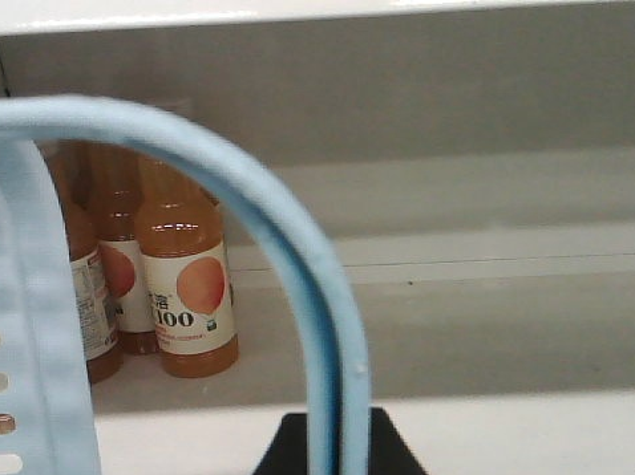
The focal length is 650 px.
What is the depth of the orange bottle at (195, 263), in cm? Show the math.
Real size ≈ 5.7 cm
Edge pixels: (146, 270), (225, 259)
Size in the image = √((225 - 146)² + (270 - 259)²) = 80 px
Depth = focal length × real size / size in the image = 650 × 5.7 / 80 = 46.3 cm
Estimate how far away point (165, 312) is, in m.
0.487
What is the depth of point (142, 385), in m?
0.510
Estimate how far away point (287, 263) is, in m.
0.092
